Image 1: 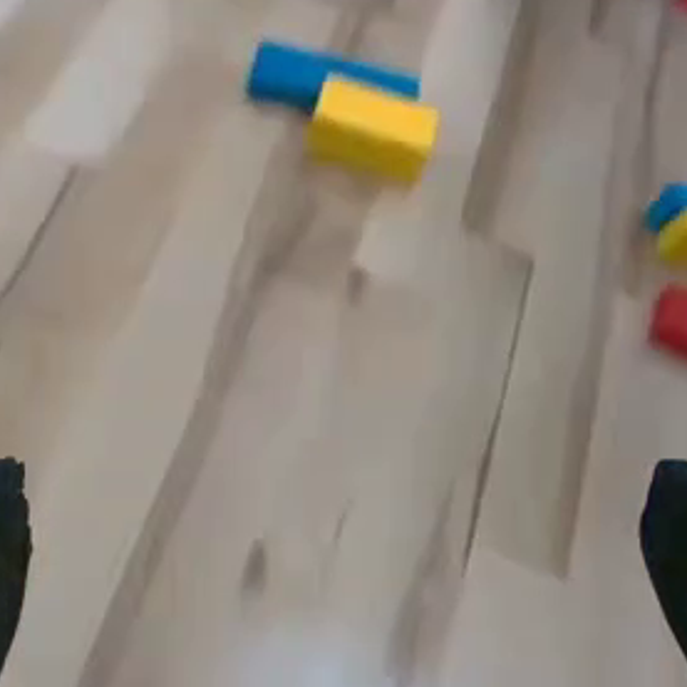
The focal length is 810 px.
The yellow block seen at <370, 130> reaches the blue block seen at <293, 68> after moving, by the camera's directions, 37 millimetres to the left, 41 millimetres up and 29 millimetres forward.
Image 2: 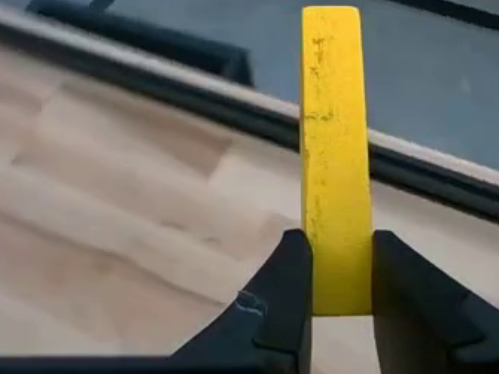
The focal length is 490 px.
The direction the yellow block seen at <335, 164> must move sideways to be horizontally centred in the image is left.
